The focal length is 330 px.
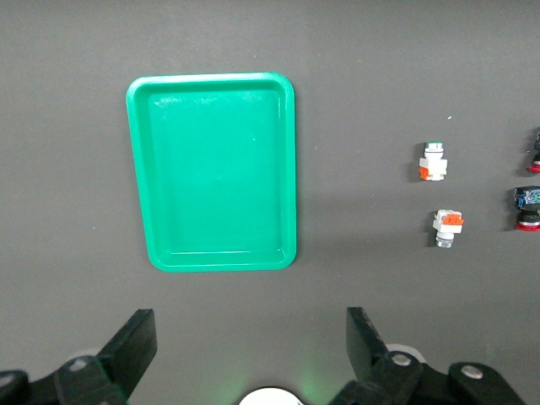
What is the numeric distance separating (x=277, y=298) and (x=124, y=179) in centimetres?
35.7

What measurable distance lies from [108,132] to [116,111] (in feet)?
0.124

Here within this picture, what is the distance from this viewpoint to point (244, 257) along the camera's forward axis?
1.962 ft

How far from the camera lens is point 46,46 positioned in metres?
0.515

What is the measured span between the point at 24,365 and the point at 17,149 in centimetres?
45.4

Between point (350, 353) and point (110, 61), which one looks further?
point (110, 61)

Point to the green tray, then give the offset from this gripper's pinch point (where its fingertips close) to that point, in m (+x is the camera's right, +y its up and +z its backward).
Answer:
(215,173), offset (-0.088, 0.119, -0.403)

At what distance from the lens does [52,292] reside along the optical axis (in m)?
0.632

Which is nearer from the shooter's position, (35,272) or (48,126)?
(48,126)

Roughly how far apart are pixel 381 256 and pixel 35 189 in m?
0.640

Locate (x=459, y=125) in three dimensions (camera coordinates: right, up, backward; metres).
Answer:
(0.315, 0.136, -0.547)

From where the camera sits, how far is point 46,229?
59.7cm

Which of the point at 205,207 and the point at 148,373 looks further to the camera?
the point at 148,373

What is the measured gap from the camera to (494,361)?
0.674 meters

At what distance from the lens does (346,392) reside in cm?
8.4

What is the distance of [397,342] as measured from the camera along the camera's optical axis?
663 mm

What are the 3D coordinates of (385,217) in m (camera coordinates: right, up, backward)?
(0.204, -0.020, -0.591)

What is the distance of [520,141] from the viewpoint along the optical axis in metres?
0.554
